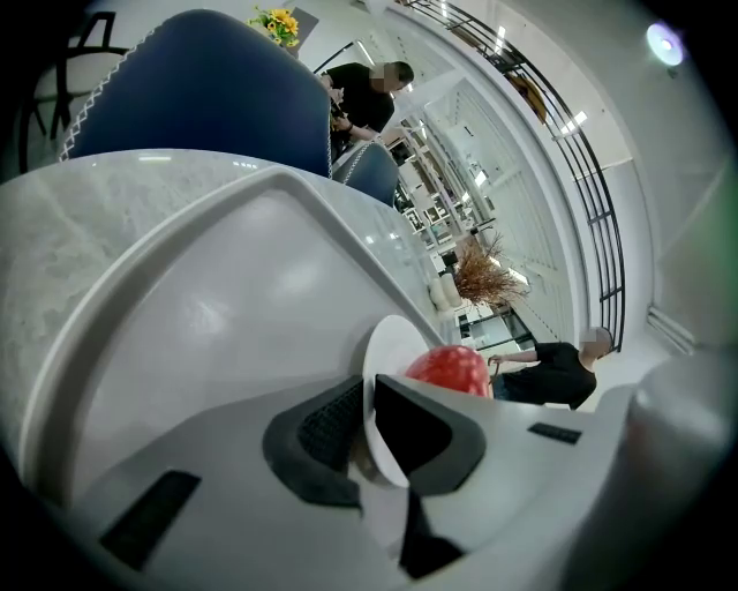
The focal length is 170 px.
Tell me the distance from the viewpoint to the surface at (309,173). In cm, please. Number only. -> 20.8
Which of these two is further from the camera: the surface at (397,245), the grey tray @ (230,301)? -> surface at (397,245)
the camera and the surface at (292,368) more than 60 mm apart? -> yes
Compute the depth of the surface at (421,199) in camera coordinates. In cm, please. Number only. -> 221.1
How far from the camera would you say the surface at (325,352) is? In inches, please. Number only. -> 4.5
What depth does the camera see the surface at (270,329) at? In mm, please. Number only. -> 88
